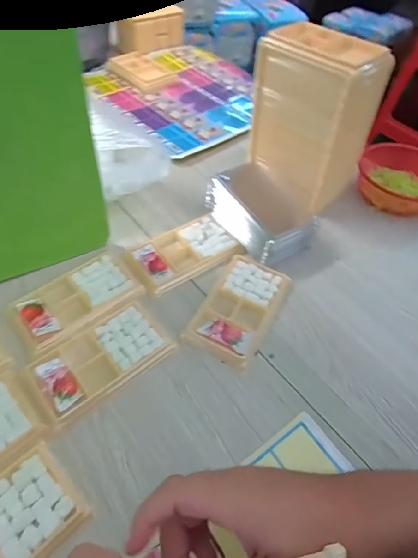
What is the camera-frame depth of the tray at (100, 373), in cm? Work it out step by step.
Edges: (36, 402), (156, 321)
True span parallel to the image plane ≈ 14.6 cm
Span in the image = sqrt((156 - 36)^2 + (402 - 321)^2) = 145 px
Focal length ≈ 360 px
Distance = focal length * true span / span in the image = 360 * 14.6 / 145 = 36.2 cm
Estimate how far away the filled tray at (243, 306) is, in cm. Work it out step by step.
Edges: (262, 264), (212, 354)
True span parallel to the image plane ≈ 11.9 cm
Span in the image = sqrt((262 - 212)^2 + (354 - 264)^2) = 103 px
Distance = focal length * true span / span in the image = 360 * 11.9 / 103 = 41.6 cm
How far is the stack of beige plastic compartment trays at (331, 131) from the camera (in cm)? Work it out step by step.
Edges: (365, 39), (303, 210)
True span parallel to the image plane ≈ 25.6 cm
Span in the image = sqrt((365 - 303)^2 + (210 - 39)^2) = 182 px
Distance = focal length * true span / span in the image = 360 * 25.6 / 182 = 50.6 cm
